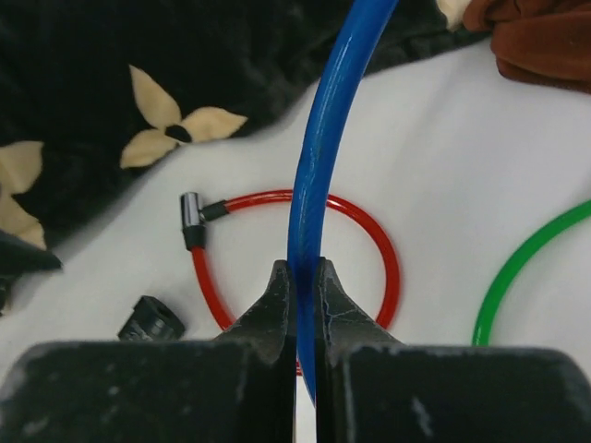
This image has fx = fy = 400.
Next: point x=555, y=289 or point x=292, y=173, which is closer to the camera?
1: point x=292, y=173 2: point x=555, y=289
2

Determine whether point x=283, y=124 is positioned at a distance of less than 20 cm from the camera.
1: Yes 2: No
2

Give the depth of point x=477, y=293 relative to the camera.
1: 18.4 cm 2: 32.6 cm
2

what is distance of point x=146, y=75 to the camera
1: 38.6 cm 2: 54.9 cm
1

